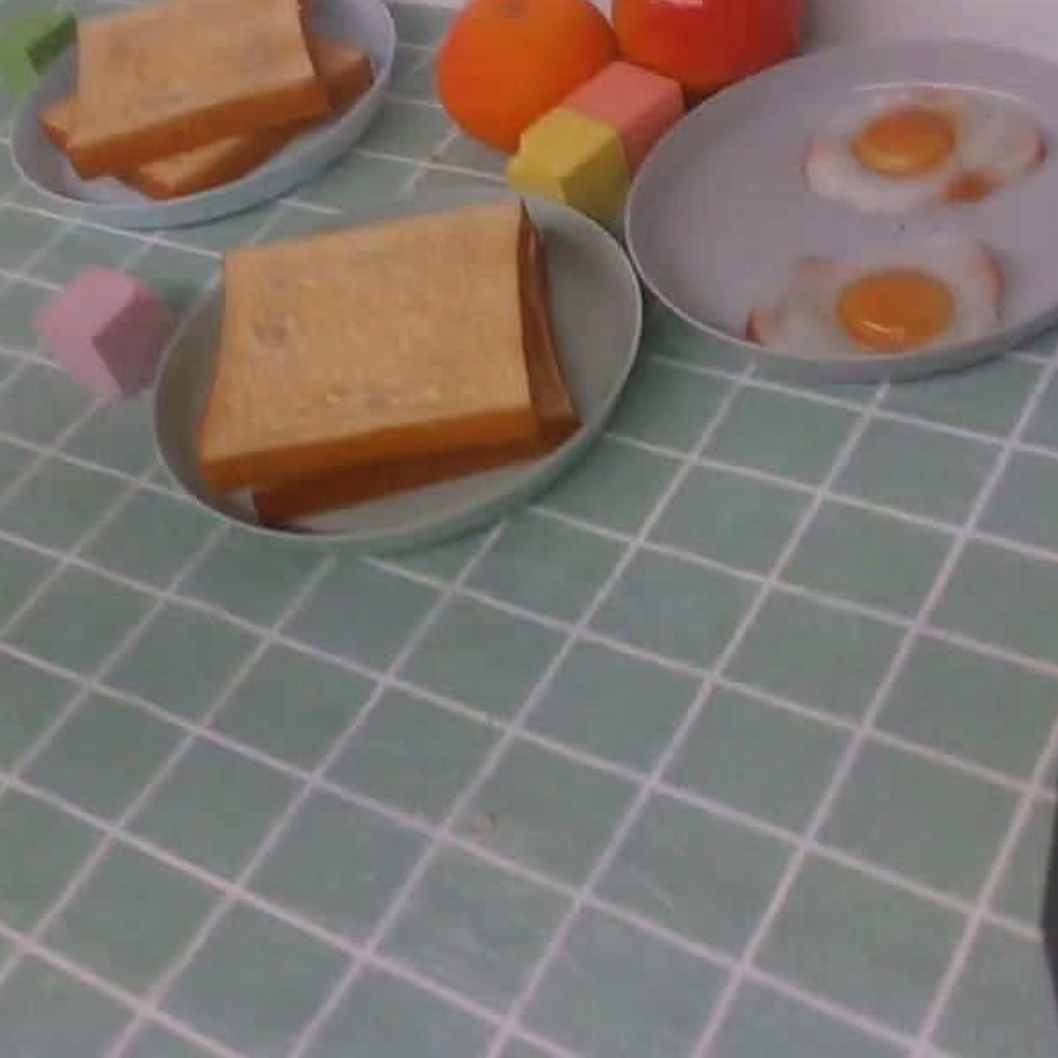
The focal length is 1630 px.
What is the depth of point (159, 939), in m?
0.469
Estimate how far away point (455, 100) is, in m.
0.688
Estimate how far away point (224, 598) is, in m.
0.559
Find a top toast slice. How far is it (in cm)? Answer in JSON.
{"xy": [192, 62], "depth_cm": 72.7}
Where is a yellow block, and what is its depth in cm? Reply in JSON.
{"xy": [569, 167], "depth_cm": 63.1}
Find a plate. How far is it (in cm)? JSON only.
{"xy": [730, 215], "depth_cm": 63.5}
